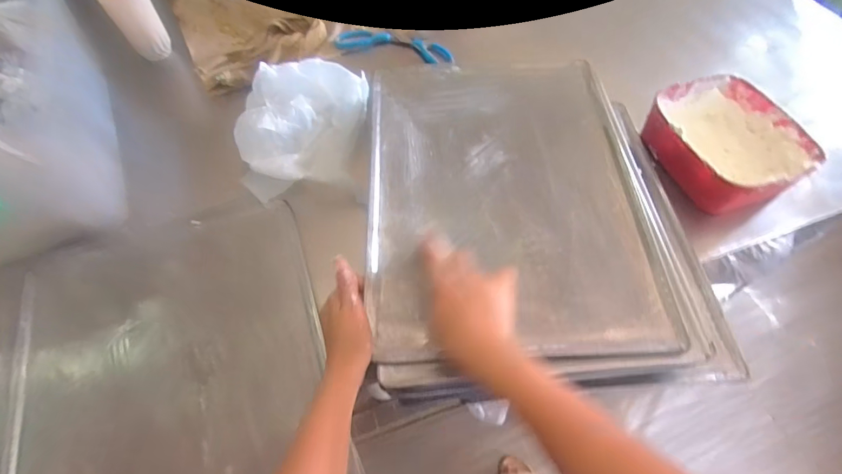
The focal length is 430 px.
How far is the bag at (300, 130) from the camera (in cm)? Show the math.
Edges: (265, 63), (265, 203)
Real size: about 21.0 cm
Size in pixels = 203 - 63 = 140 px
Distance from the camera = focal length * real size / size in pixels = 430 * 21.0 / 140 = 64.5 cm
